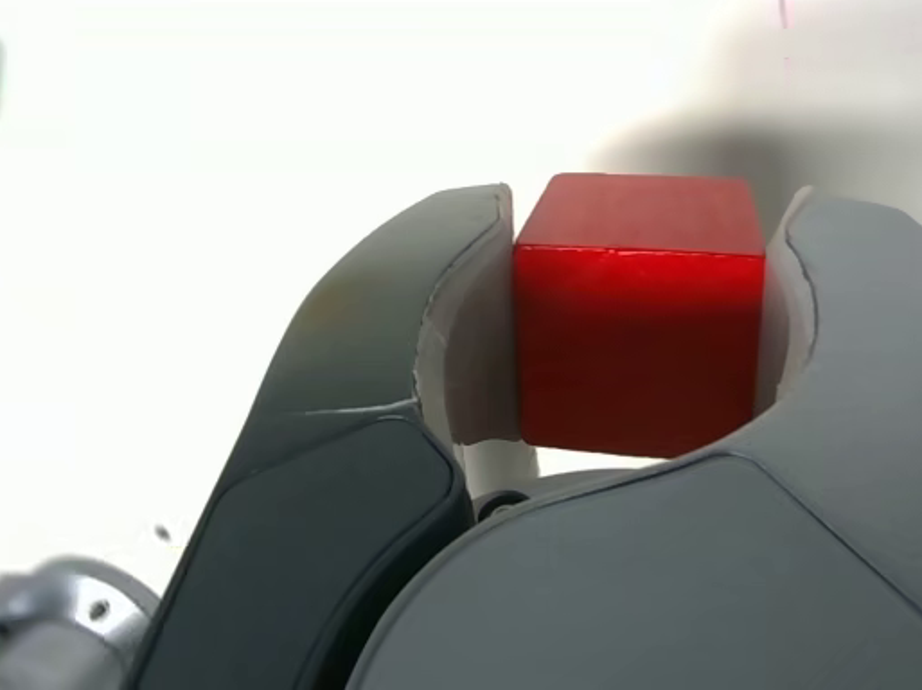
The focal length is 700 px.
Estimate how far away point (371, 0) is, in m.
0.251
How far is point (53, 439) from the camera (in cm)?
36.9
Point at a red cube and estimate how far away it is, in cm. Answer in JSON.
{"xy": [638, 309], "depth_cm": 11.0}
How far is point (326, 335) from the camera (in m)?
0.087
